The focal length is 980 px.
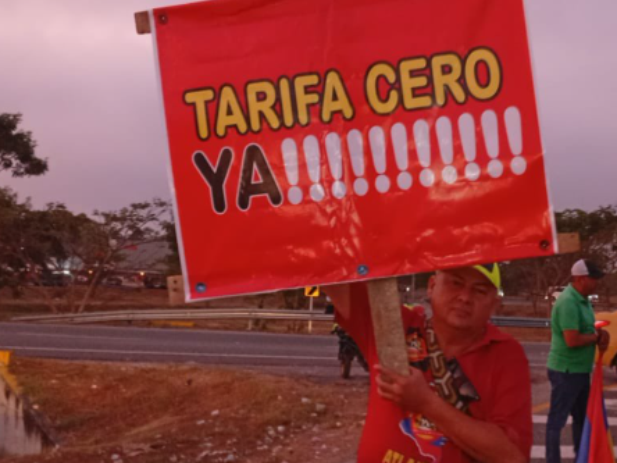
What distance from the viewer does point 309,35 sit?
317cm

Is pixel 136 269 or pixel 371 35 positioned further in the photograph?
pixel 136 269

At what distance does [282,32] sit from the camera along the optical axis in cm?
317

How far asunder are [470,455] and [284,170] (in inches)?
41.8

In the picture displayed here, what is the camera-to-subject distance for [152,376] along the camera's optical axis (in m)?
16.6

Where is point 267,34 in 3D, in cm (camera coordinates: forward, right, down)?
(317, -13, -65)

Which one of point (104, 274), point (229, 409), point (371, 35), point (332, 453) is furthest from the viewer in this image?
point (104, 274)

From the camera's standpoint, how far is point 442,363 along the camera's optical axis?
309 centimetres

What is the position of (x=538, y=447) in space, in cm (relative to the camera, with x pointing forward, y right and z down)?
(1051, 244, 228)

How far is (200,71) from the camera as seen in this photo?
322cm

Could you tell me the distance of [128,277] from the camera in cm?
5900

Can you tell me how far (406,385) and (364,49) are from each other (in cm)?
107

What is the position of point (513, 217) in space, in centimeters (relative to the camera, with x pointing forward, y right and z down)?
(309, 65, -4)

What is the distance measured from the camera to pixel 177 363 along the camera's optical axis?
1824 cm

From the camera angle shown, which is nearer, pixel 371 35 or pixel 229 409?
pixel 371 35

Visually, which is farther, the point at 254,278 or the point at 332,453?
the point at 332,453

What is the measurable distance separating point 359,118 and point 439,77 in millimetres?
290

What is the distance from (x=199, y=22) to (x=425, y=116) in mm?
815

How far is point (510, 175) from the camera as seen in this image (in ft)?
10.2

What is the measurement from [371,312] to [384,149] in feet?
1.71

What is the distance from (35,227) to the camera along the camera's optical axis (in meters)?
39.7

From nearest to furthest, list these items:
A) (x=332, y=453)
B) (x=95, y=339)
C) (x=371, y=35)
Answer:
1. (x=371, y=35)
2. (x=332, y=453)
3. (x=95, y=339)

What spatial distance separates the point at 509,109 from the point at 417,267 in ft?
1.89
